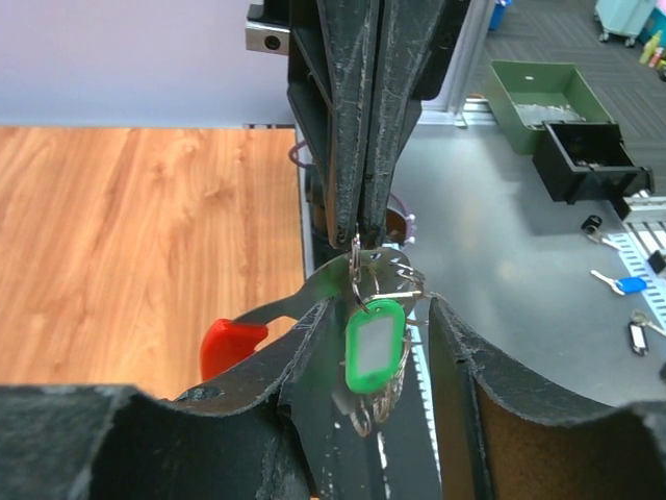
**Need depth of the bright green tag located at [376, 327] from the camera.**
135 mm

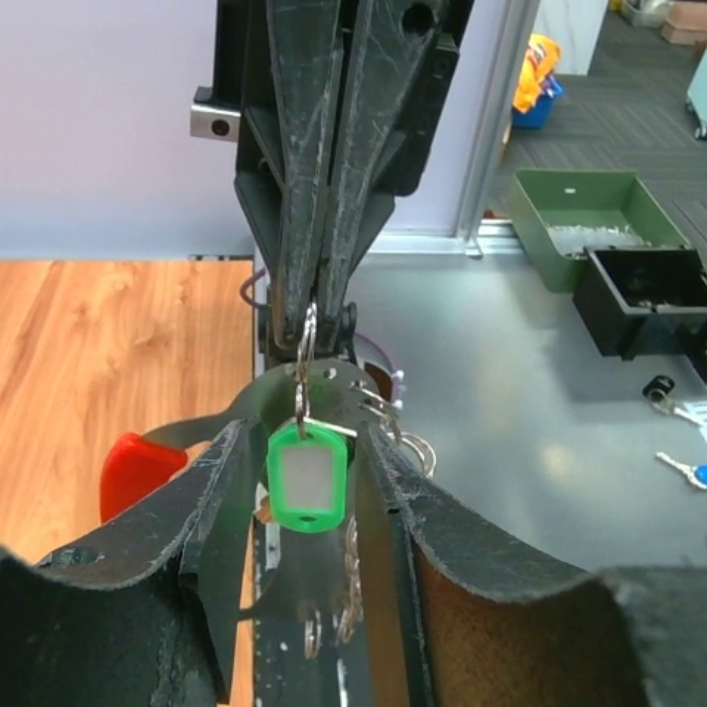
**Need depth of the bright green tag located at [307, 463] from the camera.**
154 mm

